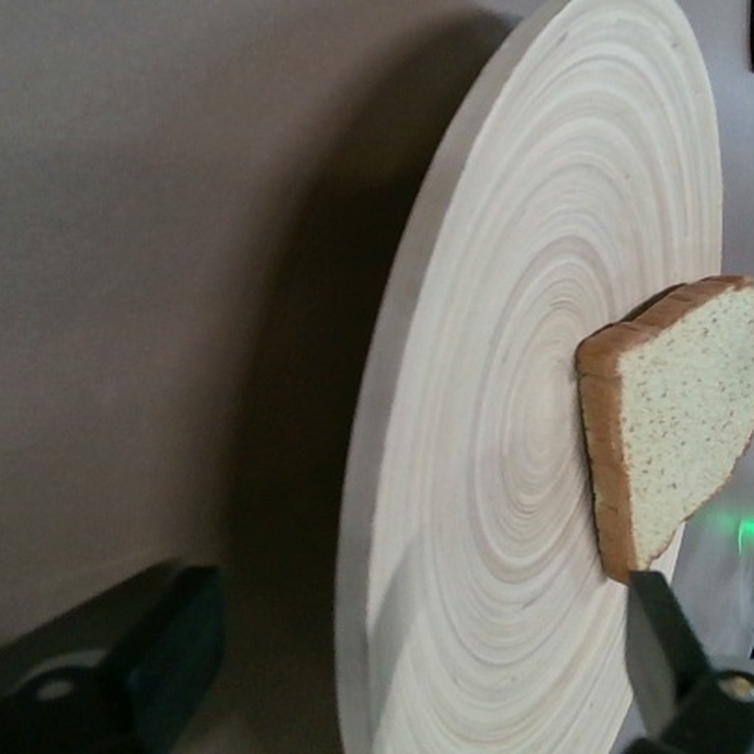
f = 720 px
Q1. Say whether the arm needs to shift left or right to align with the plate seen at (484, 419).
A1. right

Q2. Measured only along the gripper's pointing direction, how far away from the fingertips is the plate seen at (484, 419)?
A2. 66 mm

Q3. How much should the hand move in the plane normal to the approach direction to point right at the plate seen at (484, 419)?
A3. right: 15 mm and up: 24 mm

